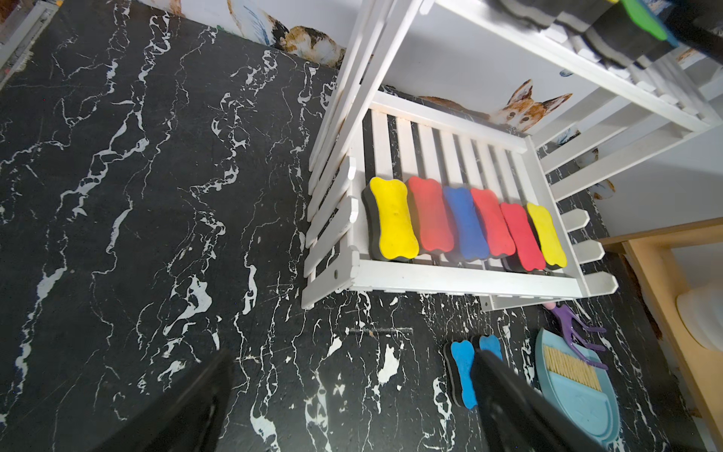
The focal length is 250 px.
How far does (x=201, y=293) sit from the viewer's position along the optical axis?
10.85 inches

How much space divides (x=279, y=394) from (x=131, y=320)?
0.528ft

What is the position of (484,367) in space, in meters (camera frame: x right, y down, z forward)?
(0.046, 0.048, 0.088)

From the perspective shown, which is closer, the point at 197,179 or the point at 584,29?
the point at 584,29

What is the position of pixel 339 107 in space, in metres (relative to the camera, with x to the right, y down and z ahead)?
(-0.014, -0.104, 0.247)

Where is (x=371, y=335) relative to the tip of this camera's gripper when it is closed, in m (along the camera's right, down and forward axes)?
(0.022, 0.086, 0.226)

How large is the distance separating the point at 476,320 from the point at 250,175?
388mm

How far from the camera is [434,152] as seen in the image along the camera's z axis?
0.294 metres

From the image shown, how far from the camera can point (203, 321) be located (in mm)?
266

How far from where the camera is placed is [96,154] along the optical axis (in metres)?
0.291

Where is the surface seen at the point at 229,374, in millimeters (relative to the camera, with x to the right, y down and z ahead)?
(-49, 57, 100)

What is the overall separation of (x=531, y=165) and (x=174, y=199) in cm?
46.3

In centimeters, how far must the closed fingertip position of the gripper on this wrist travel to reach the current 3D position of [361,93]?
16.5

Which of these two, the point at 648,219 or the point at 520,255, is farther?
the point at 648,219

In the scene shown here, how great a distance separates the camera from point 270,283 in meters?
0.304

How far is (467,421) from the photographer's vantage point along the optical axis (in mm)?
323

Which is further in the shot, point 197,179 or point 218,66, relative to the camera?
point 218,66

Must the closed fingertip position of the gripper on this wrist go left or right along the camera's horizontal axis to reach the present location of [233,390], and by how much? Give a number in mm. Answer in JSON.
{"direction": "left", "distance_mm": 121}

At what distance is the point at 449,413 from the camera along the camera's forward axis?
31.9 centimetres

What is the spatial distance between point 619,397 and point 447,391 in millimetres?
362

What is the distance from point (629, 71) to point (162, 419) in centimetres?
29.6

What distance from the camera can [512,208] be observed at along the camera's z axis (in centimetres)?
27.5

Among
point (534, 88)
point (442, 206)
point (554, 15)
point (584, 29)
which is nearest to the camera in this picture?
point (554, 15)

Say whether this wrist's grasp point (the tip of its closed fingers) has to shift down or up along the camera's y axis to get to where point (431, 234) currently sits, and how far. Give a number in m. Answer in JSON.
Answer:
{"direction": "up", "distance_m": 0.040}

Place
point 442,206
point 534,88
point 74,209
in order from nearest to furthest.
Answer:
point 442,206, point 74,209, point 534,88

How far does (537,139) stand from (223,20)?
53.7 cm

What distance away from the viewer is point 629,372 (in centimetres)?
46.8
